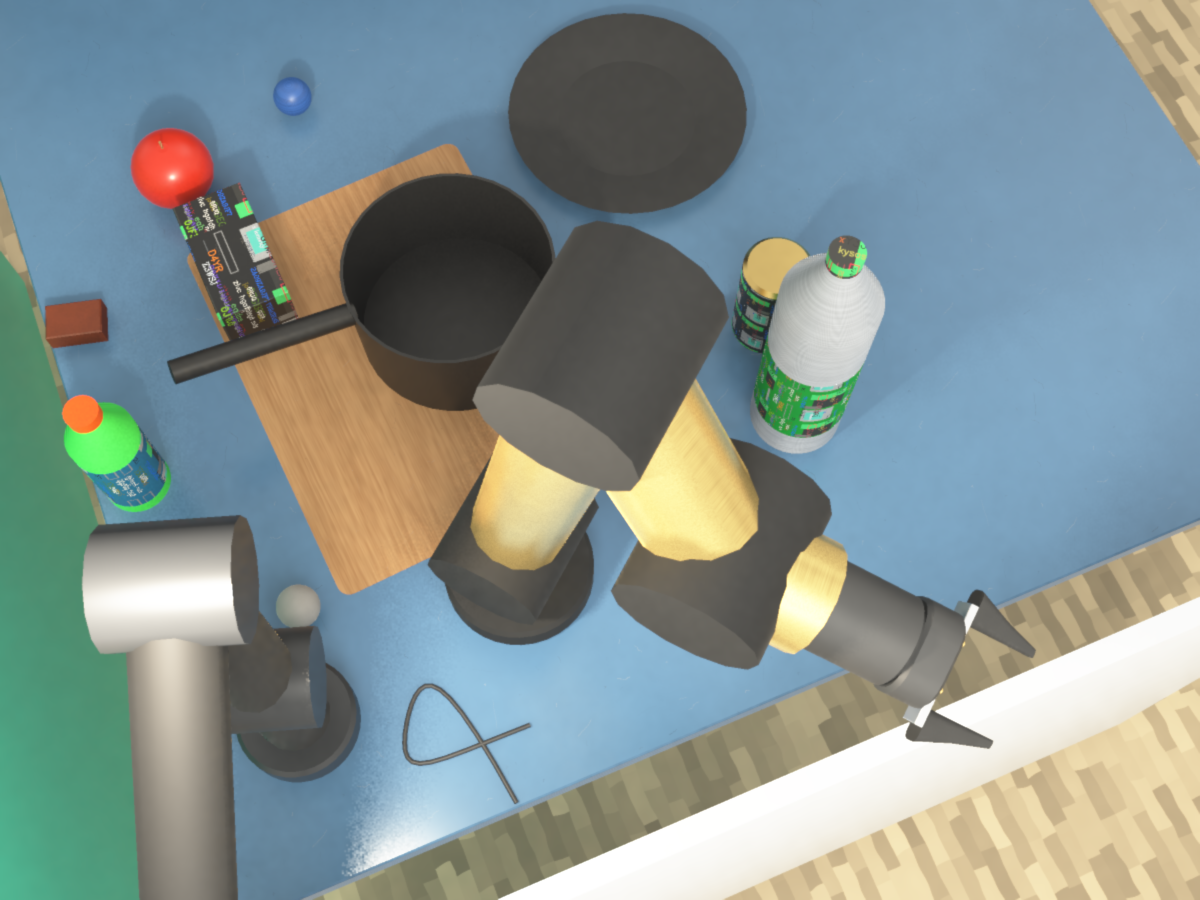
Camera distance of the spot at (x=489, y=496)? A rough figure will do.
It's roughly 1.1 m from the lens.
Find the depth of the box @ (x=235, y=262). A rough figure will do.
About 1.4 m from the camera.
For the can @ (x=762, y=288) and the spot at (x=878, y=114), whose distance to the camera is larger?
The spot at (x=878, y=114) sits farther back.
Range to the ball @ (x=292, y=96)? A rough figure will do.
Approximately 1.5 m.
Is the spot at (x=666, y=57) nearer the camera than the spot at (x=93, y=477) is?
no
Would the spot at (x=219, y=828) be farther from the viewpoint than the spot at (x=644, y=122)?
no
